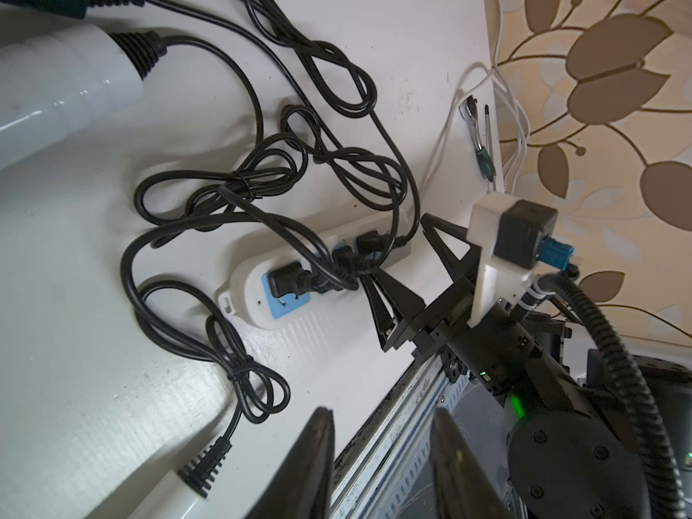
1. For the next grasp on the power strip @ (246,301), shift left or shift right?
left
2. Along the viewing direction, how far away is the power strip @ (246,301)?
0.204 m
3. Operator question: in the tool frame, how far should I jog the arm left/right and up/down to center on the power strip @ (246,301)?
left 0.095 m, then down 0.030 m
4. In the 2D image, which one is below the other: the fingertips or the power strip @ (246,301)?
the fingertips
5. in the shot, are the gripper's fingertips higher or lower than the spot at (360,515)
higher
